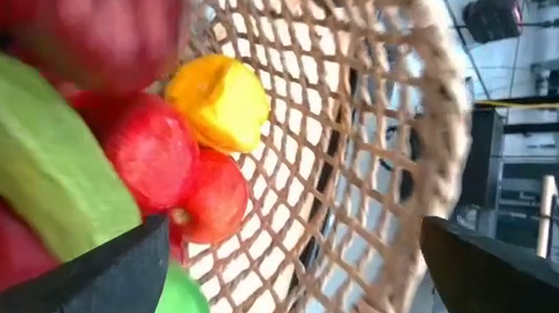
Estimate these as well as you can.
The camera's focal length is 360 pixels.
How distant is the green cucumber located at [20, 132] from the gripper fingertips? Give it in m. 0.12
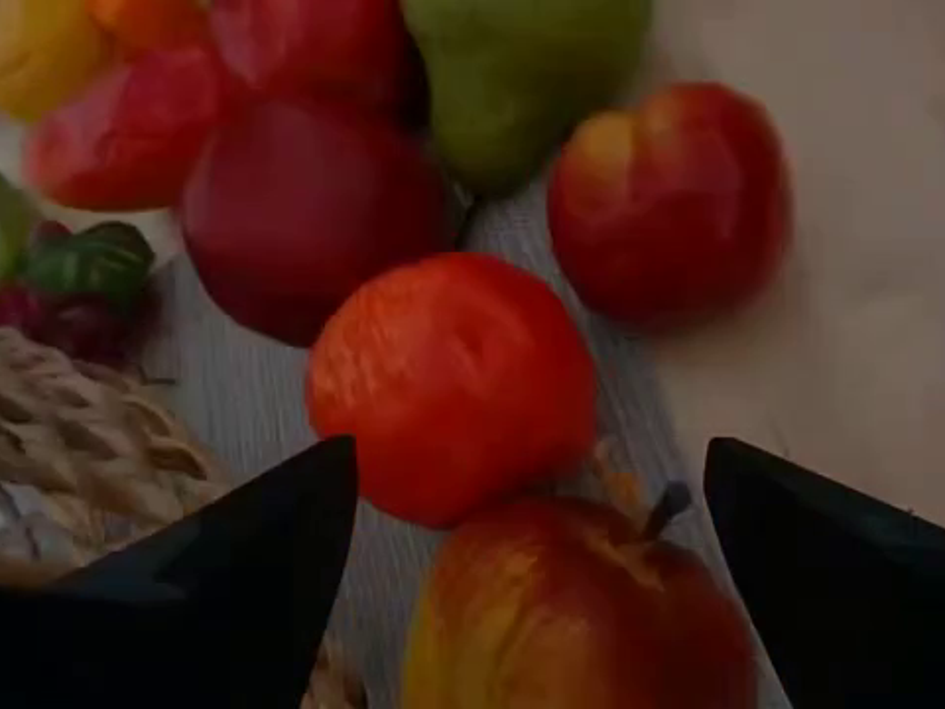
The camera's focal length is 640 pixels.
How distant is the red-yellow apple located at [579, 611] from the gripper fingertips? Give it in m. 0.03
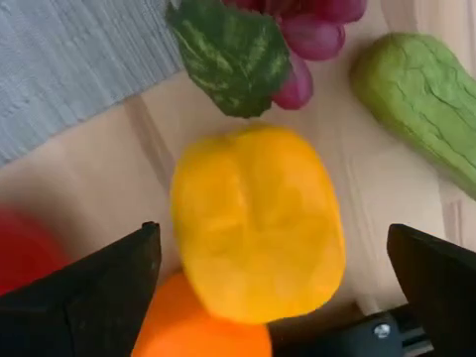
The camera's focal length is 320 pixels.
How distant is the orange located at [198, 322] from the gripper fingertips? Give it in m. 0.07
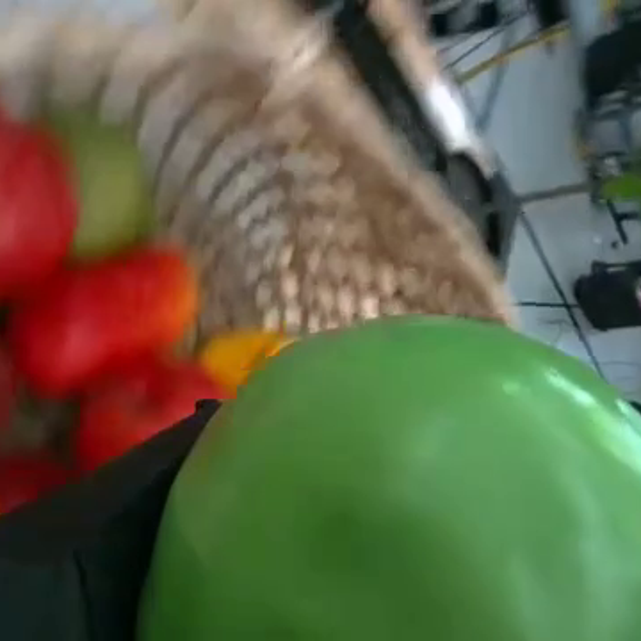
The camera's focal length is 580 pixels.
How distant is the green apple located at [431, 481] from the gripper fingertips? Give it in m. 0.04
